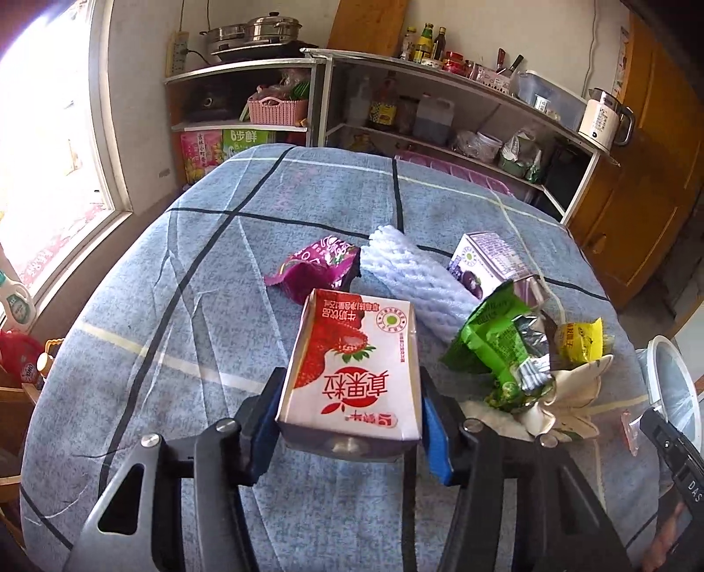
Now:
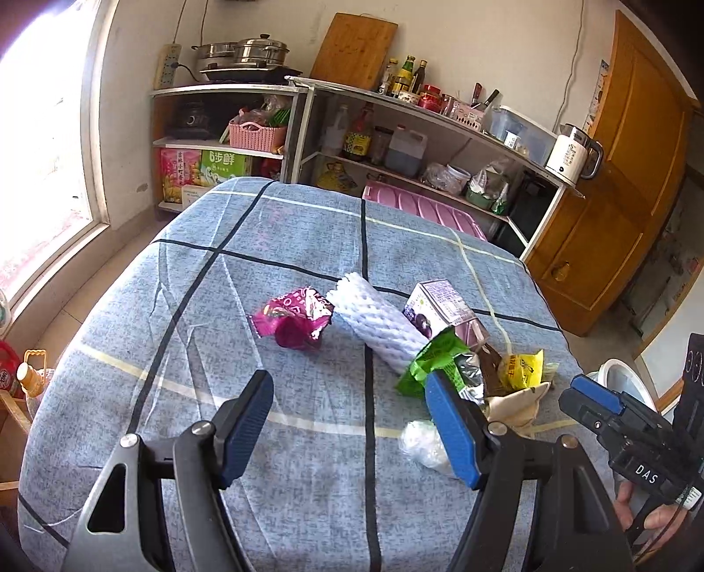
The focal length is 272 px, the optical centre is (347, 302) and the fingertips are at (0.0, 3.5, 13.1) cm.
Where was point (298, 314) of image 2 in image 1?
[317, 265]
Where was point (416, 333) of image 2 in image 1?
[466, 292]
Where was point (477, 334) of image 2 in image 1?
[536, 294]
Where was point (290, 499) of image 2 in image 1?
[308, 501]
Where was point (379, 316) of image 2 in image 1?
[420, 273]
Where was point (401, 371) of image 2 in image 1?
[449, 339]
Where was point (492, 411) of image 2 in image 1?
[558, 388]
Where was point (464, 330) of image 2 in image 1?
[522, 289]
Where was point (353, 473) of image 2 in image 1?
[389, 468]
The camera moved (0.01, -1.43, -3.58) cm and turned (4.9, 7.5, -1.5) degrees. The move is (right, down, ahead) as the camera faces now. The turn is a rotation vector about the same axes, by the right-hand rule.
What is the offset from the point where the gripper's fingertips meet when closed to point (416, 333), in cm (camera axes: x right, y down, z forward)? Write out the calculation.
Same point in image 1: (466, 292)
Lens distortion: too large to triangulate
Depth ≈ 20.5 cm
Right of the camera = (x - centre x) × depth / focal length = (416 - 347) × 20.5 / 272 = 5.2 cm
Down from the camera = (y - centre y) × depth / focal length = (333 - 302) × 20.5 / 272 = 2.3 cm
From the fingertips = (right, down, depth) - fingertips = (5.2, 2.3, 20.5) - (0.0, 3.5, 13.1) = (5.2, -1.2, 7.4) cm
Would the fingertips close on that exact spot? no
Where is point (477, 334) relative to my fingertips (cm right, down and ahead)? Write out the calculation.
Same point in image 1: (536, 294)
Lens distortion: too large to triangulate
Depth ≈ 19.4 cm
Right of the camera ≈ 10.1 cm
Down from the camera ≈ 2.4 cm
From the fingertips = (right, down, depth) - fingertips = (10.1, 2.4, 19.4) - (0.0, 3.5, 13.1) = (10.1, -1.1, 6.3) cm
Would the fingertips close on that exact spot? no
